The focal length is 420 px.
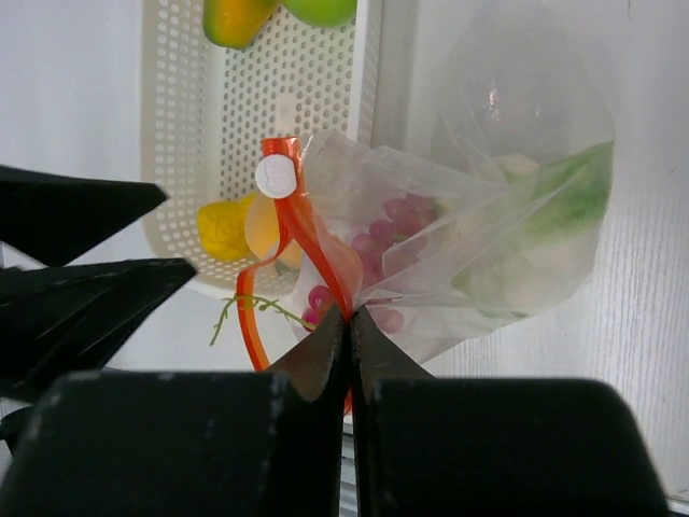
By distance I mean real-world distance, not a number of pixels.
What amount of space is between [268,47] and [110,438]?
46.3 centimetres

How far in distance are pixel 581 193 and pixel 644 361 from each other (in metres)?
0.141

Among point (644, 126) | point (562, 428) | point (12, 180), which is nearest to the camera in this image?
point (562, 428)

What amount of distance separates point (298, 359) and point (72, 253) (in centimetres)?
21.2

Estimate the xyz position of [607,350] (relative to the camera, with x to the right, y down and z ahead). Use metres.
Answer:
(0.209, 0.072, 0.337)

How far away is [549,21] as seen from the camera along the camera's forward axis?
32.5 centimetres

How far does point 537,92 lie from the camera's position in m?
0.335

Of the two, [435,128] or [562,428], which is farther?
[435,128]

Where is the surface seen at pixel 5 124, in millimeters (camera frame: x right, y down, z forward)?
(-539, -215, 653)

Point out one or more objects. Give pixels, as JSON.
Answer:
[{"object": "orange zipper", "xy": [310, 232]}]

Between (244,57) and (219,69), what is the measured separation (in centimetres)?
3.7

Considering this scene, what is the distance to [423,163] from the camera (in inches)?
14.52

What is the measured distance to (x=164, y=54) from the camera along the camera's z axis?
0.415 m

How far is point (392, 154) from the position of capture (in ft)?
1.230

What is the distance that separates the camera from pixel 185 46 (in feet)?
1.421

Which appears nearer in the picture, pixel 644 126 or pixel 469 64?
pixel 644 126

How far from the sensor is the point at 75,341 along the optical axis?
187 millimetres

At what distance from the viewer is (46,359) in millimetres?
182
